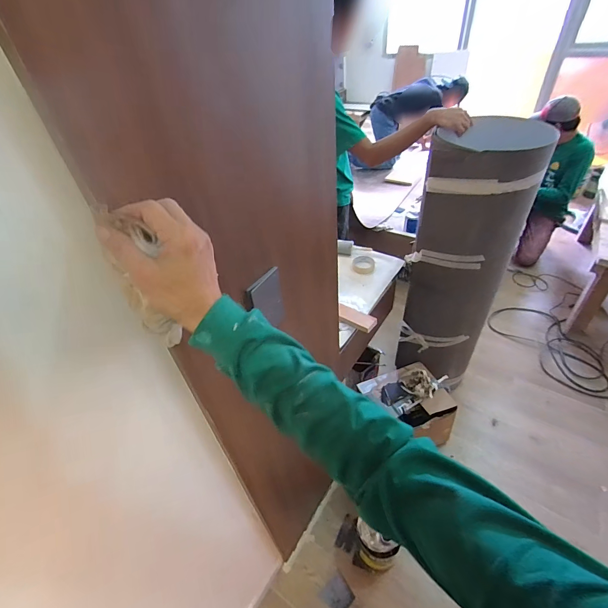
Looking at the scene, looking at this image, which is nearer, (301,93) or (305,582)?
(301,93)

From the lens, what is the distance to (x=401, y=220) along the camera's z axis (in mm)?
2232

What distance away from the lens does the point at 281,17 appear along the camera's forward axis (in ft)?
1.391

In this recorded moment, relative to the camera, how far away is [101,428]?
0.423 m

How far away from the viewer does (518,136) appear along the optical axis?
113.4 cm

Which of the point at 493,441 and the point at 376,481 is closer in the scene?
the point at 376,481

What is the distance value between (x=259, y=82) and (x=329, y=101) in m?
0.159

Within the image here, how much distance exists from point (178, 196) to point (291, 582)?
1416 mm

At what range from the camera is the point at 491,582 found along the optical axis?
22.1 centimetres

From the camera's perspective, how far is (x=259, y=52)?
1.352 ft

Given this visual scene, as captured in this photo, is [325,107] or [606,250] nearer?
[325,107]

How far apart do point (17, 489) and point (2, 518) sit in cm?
3.8

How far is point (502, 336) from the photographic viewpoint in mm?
1947

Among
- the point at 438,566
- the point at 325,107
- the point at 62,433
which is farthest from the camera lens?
the point at 325,107

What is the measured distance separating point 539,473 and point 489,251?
98.1cm

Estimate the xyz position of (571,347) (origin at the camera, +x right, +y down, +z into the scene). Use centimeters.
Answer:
(143.6, 23.4, 181.0)

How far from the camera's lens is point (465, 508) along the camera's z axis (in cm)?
25.7

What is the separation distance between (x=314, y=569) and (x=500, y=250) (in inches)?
53.03

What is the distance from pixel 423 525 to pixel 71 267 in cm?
39.9

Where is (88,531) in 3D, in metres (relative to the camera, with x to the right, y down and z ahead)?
(-0.288, 0.304, 0.451)

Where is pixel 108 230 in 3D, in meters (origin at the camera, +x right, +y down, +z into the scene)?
(-0.178, -0.067, 0.306)

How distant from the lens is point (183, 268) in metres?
0.303

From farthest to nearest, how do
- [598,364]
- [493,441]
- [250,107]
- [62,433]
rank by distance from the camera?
1. [598,364]
2. [493,441]
3. [250,107]
4. [62,433]
